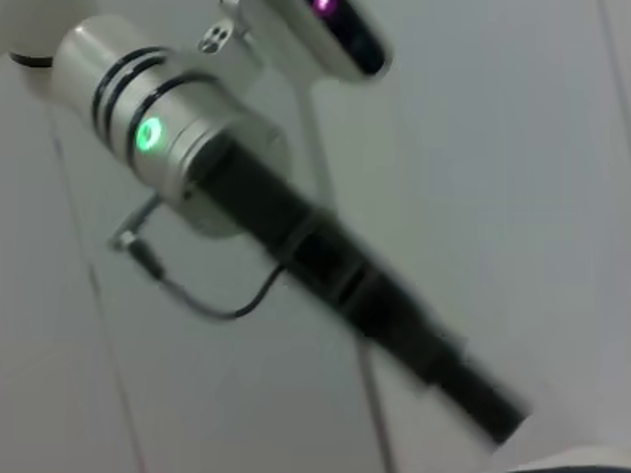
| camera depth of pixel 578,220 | 0.77 m. |
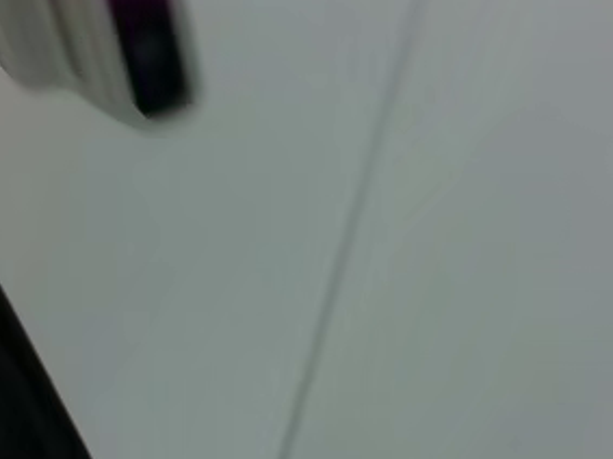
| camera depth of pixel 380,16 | 0.63 m. |
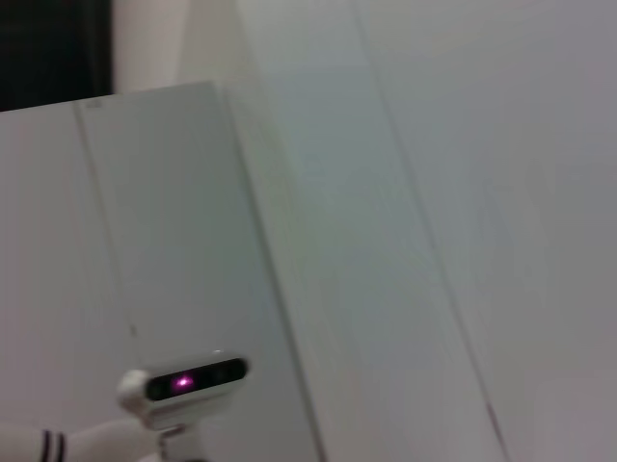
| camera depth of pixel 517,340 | 0.64 m. |
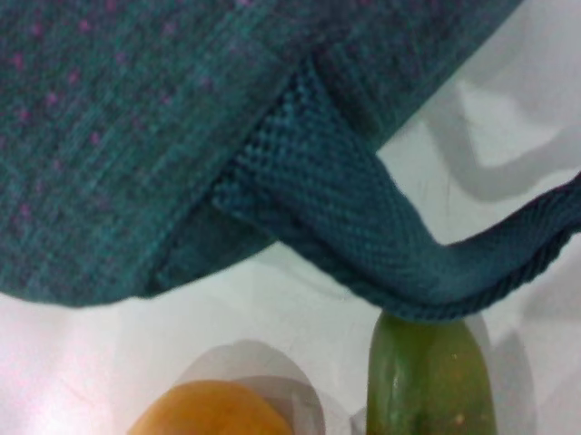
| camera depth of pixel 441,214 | 0.21 m. |
